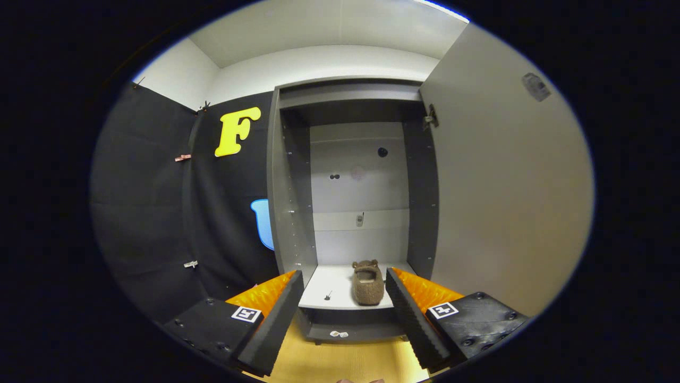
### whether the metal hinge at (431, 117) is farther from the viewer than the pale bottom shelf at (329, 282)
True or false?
false

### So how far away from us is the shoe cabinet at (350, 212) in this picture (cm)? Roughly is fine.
Roughly 60 cm.

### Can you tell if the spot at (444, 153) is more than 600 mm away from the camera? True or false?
false

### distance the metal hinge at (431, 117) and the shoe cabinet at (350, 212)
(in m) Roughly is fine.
Straight line: 0.43 m.

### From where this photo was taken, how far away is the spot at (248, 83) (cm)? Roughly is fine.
It's roughly 79 cm from the lens.

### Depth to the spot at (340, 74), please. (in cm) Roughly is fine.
Roughly 80 cm.

